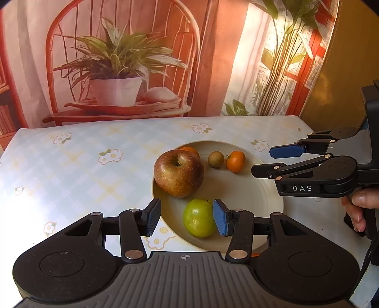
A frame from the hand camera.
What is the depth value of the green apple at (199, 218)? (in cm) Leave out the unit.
18.8
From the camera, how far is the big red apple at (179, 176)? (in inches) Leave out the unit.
8.4
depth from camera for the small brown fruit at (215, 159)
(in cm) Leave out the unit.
28.6
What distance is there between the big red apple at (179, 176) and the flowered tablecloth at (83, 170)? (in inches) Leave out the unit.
6.8
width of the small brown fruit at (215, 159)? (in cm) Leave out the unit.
2.8
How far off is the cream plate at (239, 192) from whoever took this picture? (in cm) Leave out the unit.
26.7
